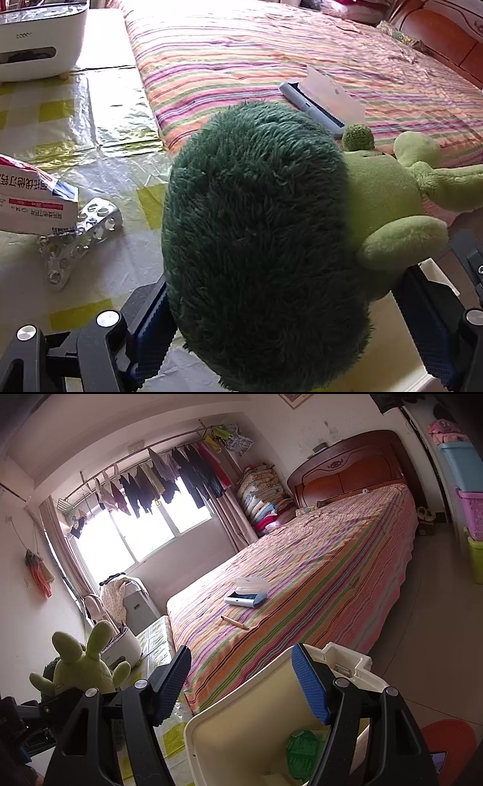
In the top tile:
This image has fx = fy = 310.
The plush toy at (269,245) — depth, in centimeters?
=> 7.6 cm.
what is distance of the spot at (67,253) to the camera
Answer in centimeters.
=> 22.8 cm.
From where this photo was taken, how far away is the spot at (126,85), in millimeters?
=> 473 mm.
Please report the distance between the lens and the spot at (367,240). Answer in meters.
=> 0.081 m.
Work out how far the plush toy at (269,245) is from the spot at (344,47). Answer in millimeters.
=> 1180 mm.
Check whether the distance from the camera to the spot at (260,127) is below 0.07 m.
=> No.
